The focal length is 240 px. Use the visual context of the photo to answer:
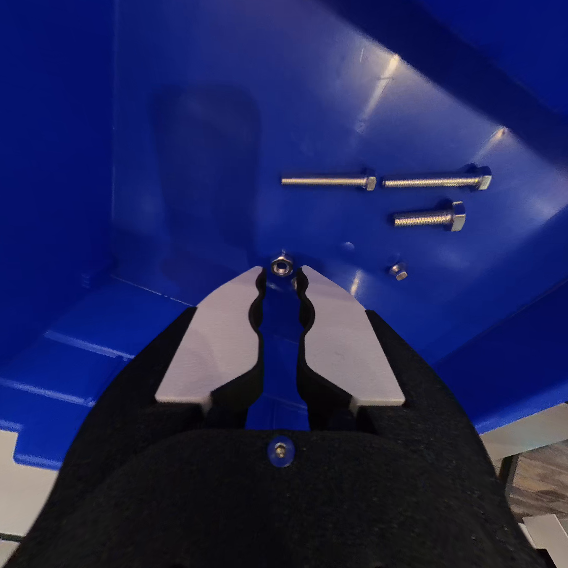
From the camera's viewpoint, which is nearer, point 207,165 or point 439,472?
point 439,472

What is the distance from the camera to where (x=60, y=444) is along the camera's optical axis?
0.344 ft

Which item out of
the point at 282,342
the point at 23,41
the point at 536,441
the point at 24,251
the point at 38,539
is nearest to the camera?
the point at 38,539

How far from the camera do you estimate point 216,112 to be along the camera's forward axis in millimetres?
106

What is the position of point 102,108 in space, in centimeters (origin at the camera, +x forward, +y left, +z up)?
(10.2, 7.8, 7.5)

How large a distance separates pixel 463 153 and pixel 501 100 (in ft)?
0.066

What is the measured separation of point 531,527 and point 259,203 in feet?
15.147

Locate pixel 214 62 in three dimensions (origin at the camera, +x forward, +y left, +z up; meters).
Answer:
(0.096, 0.028, 0.089)

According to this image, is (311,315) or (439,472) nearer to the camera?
(439,472)

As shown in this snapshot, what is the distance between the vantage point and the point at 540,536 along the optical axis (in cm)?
254.7

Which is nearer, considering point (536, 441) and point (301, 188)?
point (301, 188)

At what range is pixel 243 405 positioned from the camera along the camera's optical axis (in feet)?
0.242

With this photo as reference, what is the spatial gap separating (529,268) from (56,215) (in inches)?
9.81

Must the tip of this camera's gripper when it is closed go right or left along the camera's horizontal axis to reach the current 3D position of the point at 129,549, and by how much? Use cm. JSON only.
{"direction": "left", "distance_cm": 2.4}

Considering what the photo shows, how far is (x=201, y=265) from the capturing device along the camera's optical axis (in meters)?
0.156

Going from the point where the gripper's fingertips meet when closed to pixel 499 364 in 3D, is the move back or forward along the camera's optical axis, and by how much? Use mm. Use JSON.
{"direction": "forward", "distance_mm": 19}

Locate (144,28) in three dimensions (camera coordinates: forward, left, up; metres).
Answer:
(0.091, 0.054, 0.098)

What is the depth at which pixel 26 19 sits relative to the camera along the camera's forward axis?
6.7 centimetres

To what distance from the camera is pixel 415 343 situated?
0.189m

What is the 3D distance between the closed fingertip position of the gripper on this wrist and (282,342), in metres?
0.073

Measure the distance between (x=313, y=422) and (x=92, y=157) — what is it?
0.617ft

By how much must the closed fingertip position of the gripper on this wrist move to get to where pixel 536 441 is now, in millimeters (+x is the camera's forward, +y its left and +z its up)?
(133, -295, -191)

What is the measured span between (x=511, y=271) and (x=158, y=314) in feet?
0.741

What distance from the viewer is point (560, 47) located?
0.073 m

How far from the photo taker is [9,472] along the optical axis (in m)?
1.580

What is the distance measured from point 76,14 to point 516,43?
0.147 metres

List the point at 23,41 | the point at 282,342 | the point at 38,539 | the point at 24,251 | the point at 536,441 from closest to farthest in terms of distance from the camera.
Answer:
the point at 38,539 → the point at 23,41 → the point at 24,251 → the point at 282,342 → the point at 536,441
